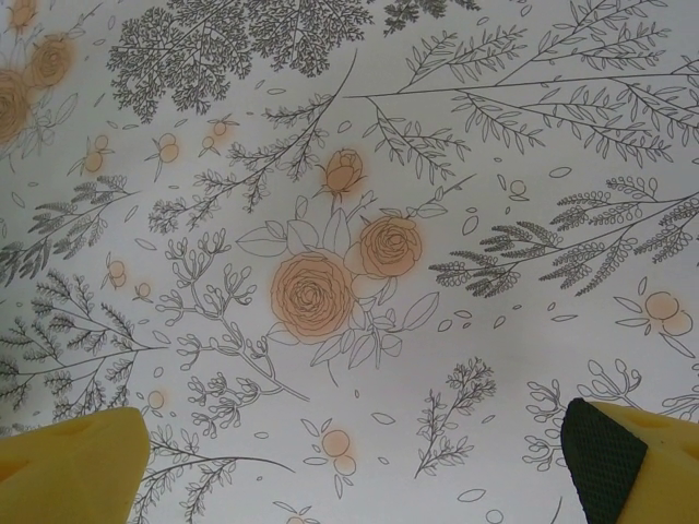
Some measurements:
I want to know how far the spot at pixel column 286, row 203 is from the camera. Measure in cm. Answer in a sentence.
From the viewpoint of this photo, the spot at pixel column 286, row 203 is 19.6 cm away.
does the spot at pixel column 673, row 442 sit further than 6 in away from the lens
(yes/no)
no
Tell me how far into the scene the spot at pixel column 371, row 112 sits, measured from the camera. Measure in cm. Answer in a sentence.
The camera sees the spot at pixel column 371, row 112 at a depth of 18.7 cm.
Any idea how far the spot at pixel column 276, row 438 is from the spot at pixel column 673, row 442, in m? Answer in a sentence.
A straight line from the spot at pixel column 276, row 438 to the spot at pixel column 673, row 442 would be 0.158 m long.
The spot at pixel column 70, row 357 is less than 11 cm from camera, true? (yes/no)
no
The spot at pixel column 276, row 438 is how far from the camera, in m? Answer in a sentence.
Seen from the camera, the spot at pixel column 276, row 438 lies at a depth of 0.192 m.
